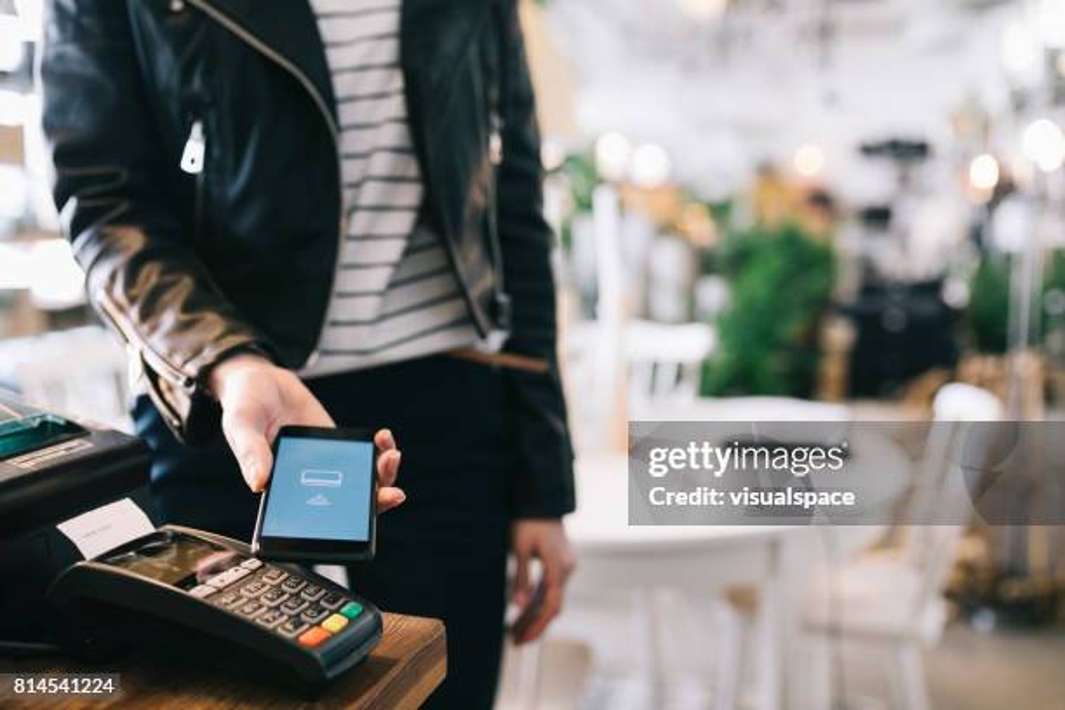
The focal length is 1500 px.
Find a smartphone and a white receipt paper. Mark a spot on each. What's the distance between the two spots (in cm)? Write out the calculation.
Smartphone: at (319, 496), depth: about 85.0 cm
White receipt paper: at (107, 528), depth: about 85.0 cm
Offset across the image: about 12.1 cm
Depth offset = 85.0 - 85.0 = 0.0 cm
Total distance = sqrt(offset across the image^2 + depth offset^2) = sqrt(12.1^2 + 0.0^2) = 12.1 cm
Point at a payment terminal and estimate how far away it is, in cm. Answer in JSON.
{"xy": [223, 606], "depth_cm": 78.1}
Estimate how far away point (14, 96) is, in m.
1.14
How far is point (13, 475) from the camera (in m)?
0.80
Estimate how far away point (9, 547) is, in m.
0.81
